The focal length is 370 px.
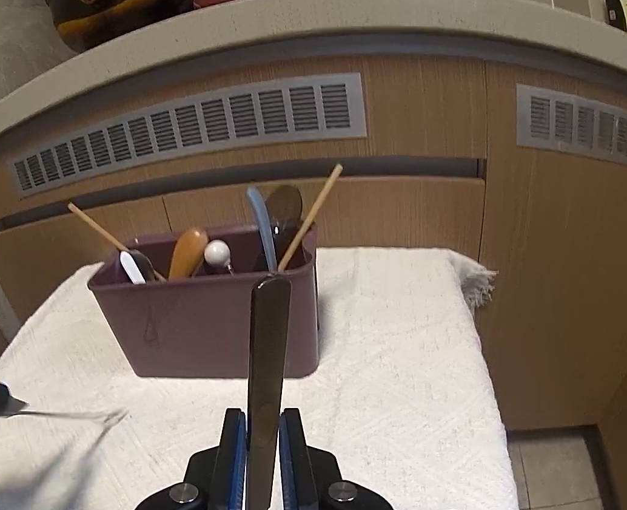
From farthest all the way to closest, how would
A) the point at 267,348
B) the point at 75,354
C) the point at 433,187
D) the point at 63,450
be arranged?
the point at 433,187 > the point at 75,354 > the point at 63,450 > the point at 267,348

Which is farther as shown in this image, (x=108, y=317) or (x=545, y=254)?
(x=545, y=254)

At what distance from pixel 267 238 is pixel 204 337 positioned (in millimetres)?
94

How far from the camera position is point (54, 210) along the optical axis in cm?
53.2

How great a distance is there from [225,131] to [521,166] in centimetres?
37.6

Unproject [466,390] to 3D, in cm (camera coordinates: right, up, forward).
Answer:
(12.8, -10.3, 27.2)

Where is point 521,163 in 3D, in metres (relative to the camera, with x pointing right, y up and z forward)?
(0.268, 0.127, 0.418)

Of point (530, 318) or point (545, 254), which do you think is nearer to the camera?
point (545, 254)

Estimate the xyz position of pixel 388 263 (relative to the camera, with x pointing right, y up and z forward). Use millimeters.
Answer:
(94, -8, 458)

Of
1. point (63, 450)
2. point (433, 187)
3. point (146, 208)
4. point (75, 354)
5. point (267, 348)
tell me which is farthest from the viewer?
point (146, 208)

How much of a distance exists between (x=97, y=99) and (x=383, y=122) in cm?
38.5

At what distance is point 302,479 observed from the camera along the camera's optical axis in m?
0.074

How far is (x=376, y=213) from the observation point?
18.85 inches

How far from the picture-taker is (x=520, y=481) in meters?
0.623

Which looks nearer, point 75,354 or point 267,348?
point 267,348

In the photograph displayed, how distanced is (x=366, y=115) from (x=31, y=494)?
20.23 inches

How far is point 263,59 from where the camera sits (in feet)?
1.324

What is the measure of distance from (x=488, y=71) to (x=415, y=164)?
0.158m

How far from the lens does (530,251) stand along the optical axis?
469 mm

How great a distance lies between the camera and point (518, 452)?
2.261ft

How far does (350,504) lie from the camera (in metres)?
0.065

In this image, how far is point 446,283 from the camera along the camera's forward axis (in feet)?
1.338

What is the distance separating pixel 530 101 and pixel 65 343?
2.095 ft
